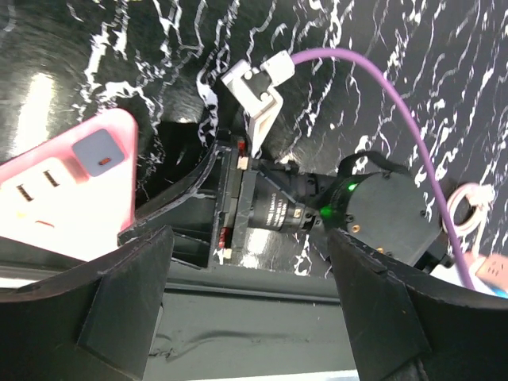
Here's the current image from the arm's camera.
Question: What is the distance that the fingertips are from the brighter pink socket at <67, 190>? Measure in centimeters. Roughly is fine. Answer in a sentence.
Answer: The straight-line distance between the gripper tips and the brighter pink socket at <67, 190> is 14 centimeters.

